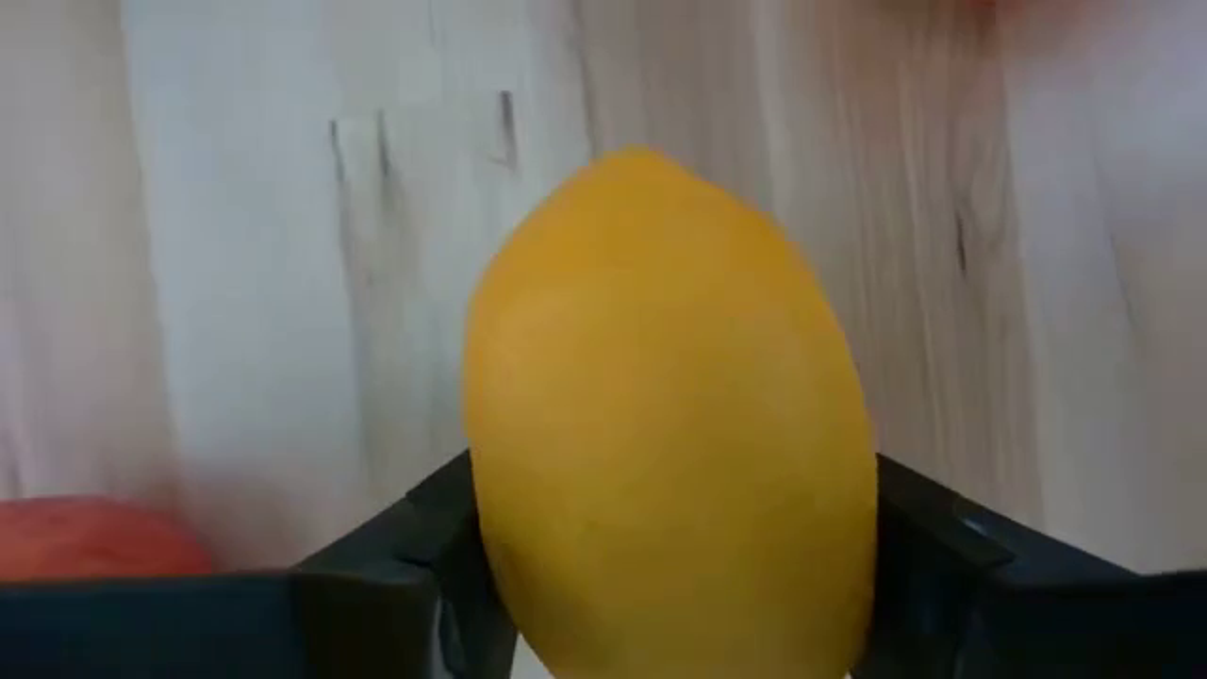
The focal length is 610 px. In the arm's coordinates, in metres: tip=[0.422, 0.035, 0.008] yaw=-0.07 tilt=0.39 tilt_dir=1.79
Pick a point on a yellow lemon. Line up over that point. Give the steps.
Yellow lemon: pixel (672, 415)
Spot straight below the gripper: (665, 452)
Gap right in the picture: about 0.002 m
Gap up in the picture: about 0.010 m
Picture right, in the arm's axes = (cos(yaw), sin(yaw)) = (cos(-0.07), sin(-0.07)) = (0.998, -0.070)
Picture up, in the arm's axes = (-sin(yaw), cos(yaw)) = (0.070, 0.998)
Move = gap right * picture right + gap up * picture up = 0.002 * (0.998, -0.070) + 0.010 * (0.070, 0.998) = (0.003, 0.010) m
Goal = tip + move = (0.422, 0.035) + (0.003, 0.010) = (0.425, 0.045) m
Length of the move = sqrt(0.003^2 + 0.010^2) = 0.010 m
Lined up to begin with (within 0.02 m)? 0.010 < 0.02, so yes
